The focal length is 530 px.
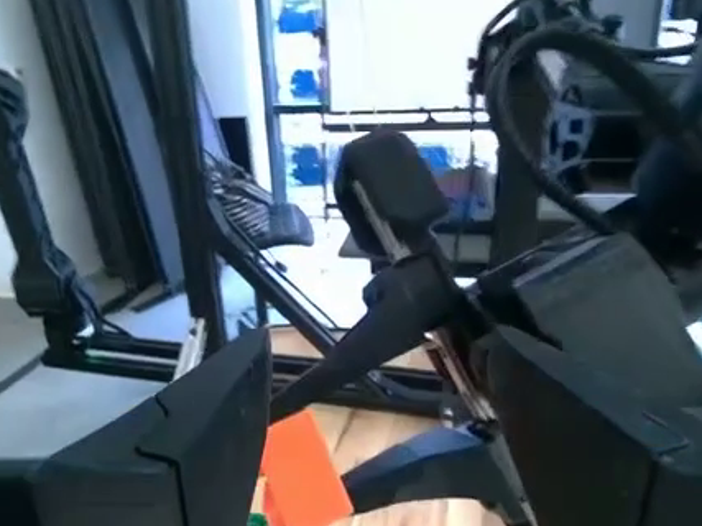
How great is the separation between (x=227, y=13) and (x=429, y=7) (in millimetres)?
1233

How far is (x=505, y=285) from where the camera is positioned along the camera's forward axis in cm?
17.8

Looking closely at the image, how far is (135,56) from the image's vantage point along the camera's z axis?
103.57 inches

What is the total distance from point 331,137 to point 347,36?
2.007 ft

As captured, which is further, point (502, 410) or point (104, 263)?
point (104, 263)

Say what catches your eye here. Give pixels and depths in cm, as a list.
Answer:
- brick [300, 474]: 16.4 cm

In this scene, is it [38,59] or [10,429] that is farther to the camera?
[38,59]

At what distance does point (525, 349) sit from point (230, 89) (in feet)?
11.716

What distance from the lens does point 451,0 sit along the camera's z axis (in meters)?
2.835

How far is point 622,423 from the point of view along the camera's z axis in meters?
0.067

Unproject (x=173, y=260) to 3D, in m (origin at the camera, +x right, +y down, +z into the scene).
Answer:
(-0.951, -0.013, 2.832)

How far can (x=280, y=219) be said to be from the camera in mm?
2061

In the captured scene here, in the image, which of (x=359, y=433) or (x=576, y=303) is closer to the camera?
(x=576, y=303)

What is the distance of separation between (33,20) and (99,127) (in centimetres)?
55.7

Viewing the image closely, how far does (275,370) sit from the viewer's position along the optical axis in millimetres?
728

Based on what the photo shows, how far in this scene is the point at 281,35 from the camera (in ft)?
10.987

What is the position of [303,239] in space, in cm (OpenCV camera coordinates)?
(-17.0, -8.5, 189.5)

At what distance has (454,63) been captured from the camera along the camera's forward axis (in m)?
2.944
